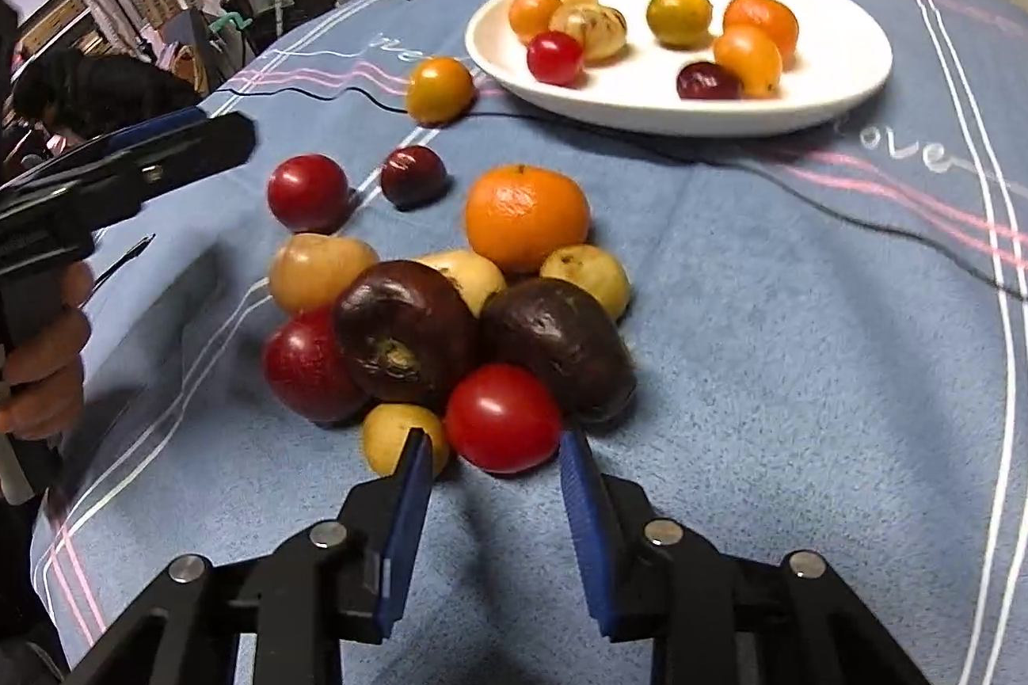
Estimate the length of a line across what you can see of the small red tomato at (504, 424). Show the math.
Real size ≈ 3.1 cm
Edges: (470, 375), (534, 468)
Size in the image = √((534 − 470)² + (468 − 375)²) = 113 px
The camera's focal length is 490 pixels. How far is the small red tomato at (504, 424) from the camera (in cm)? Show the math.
Distance from the camera = focal length × real size / size in the image = 490 × 3.1 / 113 = 13.4 cm
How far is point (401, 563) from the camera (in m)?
0.077
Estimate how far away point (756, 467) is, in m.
0.114
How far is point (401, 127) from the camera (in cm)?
28.2
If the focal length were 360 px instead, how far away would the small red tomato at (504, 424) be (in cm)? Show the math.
Distance from the camera = focal length × real size / size in the image = 360 × 3.1 / 113 = 9.9 cm
